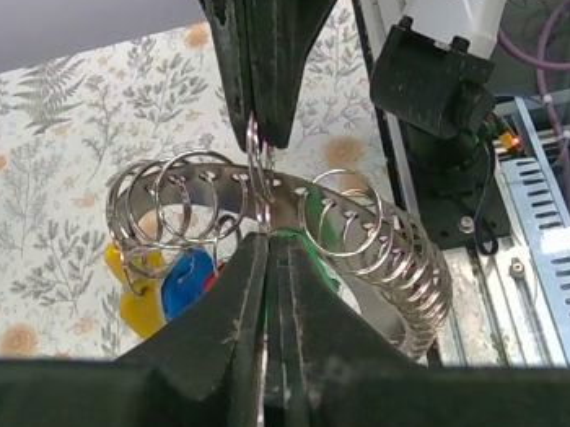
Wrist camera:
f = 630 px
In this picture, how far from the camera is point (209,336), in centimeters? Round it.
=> 9 cm.
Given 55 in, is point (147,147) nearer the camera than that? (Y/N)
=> Y.
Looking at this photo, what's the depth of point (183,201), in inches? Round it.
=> 6 in.
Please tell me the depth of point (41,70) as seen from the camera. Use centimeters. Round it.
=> 79 cm.
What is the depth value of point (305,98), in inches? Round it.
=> 26 in.
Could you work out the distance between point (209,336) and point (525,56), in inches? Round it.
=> 21 in.
